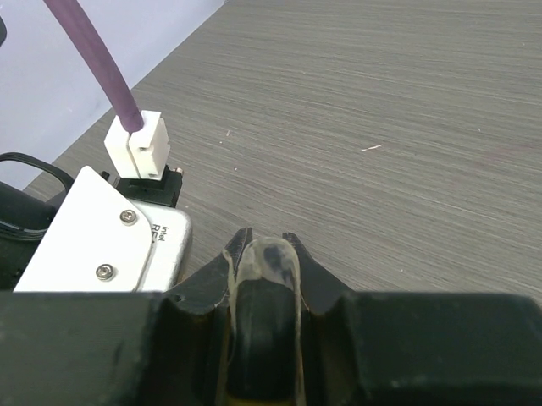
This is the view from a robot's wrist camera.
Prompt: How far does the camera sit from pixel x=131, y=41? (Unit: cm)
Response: roughly 59.9 cm

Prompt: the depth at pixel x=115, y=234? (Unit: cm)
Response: roughly 11.0 cm

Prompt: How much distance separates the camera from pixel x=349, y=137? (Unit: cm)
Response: roughly 39.2 cm

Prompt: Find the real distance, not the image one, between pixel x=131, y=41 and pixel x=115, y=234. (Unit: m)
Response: roughly 0.610 m

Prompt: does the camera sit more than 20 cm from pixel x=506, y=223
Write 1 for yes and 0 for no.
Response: 1

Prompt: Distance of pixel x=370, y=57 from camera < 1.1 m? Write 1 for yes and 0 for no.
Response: 1

